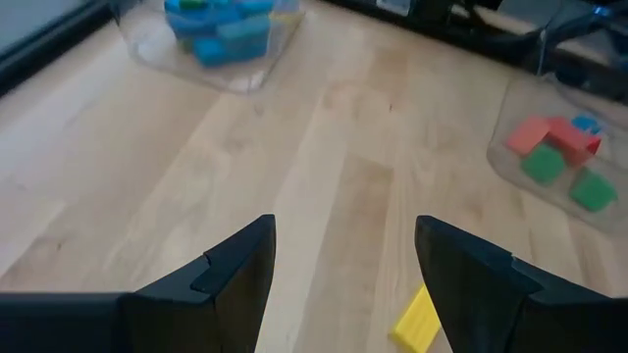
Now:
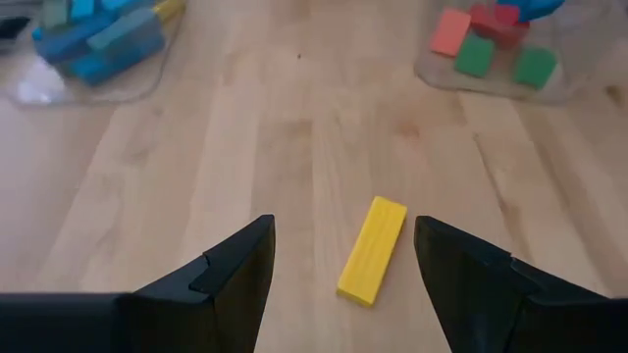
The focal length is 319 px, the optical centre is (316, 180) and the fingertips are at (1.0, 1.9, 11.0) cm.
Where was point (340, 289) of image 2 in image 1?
[397, 334]
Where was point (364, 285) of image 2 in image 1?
[418, 338]
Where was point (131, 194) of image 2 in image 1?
[222, 179]
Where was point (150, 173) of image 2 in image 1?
[243, 165]
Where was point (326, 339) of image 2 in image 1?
out of view
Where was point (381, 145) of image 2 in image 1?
[448, 213]
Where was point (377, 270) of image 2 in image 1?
[429, 330]
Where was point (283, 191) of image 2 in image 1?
[357, 226]
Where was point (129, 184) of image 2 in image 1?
[221, 168]
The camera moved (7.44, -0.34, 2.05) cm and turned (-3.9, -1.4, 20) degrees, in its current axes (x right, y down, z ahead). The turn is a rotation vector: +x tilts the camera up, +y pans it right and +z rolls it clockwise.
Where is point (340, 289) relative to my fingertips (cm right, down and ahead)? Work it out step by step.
Match in image 1: (397, 334)
Lens distortion: small
Without the rotation = (397, 334) rotated by (3.9, 1.4, -20) degrees = (446, 272)
Disparity in x = 446 − 340 = 106 px
Pixels from centre = 446 − 316 = 130 px
Depth = (focal length × move right − pixels from centre × move ahead) ÷ disparity = (319 × 7.44 − 130 × 2.05) ÷ 106 = (2373.36 − 266.5) ÷ 106 = 2106.86 ÷ 106 = 19.9 cm
Right of the camera = (x − centre x) × depth ÷ focal length = (340 − 316) × 19.9 ÷ 319 = 1.5 cm
Down from the camera = (y − centre y) × depth ÷ focal length = (289 − 180) × 19.9 ÷ 319 = 6.8 cm
From the fingertips = (right, down, depth) − fingertips = (1.5, 6.8, 19.9) − (1.0, 1.9, 11.0) = (0.5, 4.9, 8.9) cm
Would closing now pinch that exact spot? no
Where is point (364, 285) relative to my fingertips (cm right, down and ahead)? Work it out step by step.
Match in image 1: (418, 338)
Lens distortion: small
Without the rotation = (418, 338) rotated by (3.9, 1.4, -20) degrees = (467, 269)
Disparity in x = 467 − 364 = 103 px
Pixels from centre = 467 − 316 = 151 px
Depth = (focal length × move right − pixels from centre × move ahead) ÷ disparity = (319 × 7.44 − 151 × 2.05) ÷ 103 = (2373.36 − 309.55) ÷ 103 = 2063.81 ÷ 103 = 20.0 cm
Right of the camera = (x − centre x) × depth ÷ focal length = (364 − 316) × 20.0 ÷ 319 = 3.0 cm
Down from the camera = (y − centre y) × depth ÷ focal length = (285 − 180) × 20.0 ÷ 319 = 6.6 cm
From the fingertips = (right, down, depth) − fingertips = (3.0, 6.6, 20.0) − (1.0, 1.9, 11.0) = (2.0, 4.7, 9.0) cm
Would closing now pinch that exact spot? no
